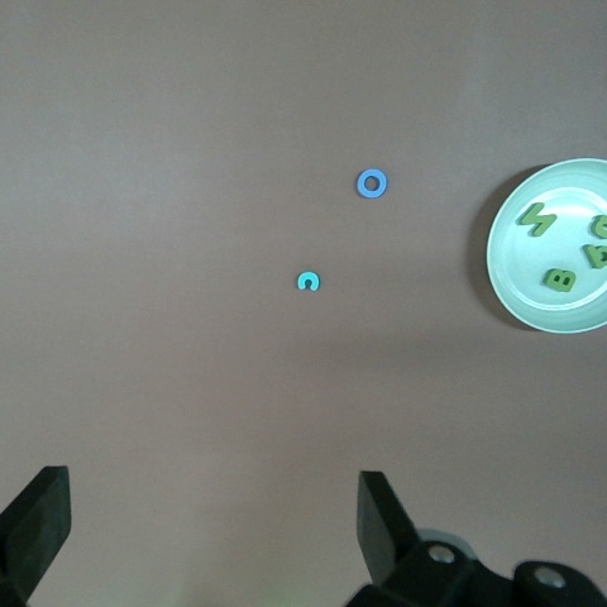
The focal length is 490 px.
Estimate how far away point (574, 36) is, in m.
0.537
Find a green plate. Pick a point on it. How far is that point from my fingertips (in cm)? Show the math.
Where the fingertips would meet: at (214, 494), depth ≈ 16.4 cm
Green plate: at (565, 262), depth ≈ 57.5 cm
Forward = object depth - fingertip depth = 57.5 - 16.4 = 41.1 cm
Right of the fingertips ≈ 38.9 cm
Down from the fingertips ≈ -11.7 cm
Total distance = √(forward² + right² + down²) = √(41.1² + 38.9² + (-11.7)²) = 57.8 cm
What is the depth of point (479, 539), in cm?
65.0
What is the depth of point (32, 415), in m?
0.640
